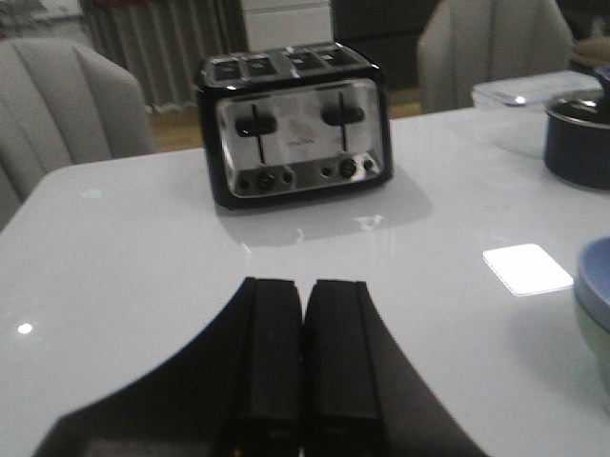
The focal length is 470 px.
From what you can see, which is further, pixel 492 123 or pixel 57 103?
pixel 57 103

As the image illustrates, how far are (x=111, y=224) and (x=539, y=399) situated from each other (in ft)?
1.867

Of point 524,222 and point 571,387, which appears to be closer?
point 571,387

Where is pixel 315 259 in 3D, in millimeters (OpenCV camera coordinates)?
(12, 61, 543)

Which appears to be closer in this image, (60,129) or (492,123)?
(492,123)

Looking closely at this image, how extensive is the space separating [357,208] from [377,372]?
565 mm

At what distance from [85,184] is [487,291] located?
677 millimetres

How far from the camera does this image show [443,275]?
49.2cm

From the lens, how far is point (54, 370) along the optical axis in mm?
427

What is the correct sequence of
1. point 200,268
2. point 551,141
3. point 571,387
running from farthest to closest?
point 551,141 > point 200,268 > point 571,387

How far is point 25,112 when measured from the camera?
1419 mm

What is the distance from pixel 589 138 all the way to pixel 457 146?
0.718 ft

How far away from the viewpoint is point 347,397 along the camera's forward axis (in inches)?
2.97

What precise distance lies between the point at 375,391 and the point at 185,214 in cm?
63.1

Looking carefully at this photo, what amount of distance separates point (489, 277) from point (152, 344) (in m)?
0.342

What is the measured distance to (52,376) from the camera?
421 millimetres

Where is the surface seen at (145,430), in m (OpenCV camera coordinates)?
(-0.021, 0.029, 0.062)

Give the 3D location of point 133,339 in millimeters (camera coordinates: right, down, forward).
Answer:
(-166, 128, 454)

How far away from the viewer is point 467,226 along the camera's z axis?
57.3 cm

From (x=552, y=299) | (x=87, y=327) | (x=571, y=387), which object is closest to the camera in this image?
(x=571, y=387)

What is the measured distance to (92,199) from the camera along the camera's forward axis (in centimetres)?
75.9

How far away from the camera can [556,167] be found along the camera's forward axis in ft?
2.182

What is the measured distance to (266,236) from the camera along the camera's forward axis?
1.969ft
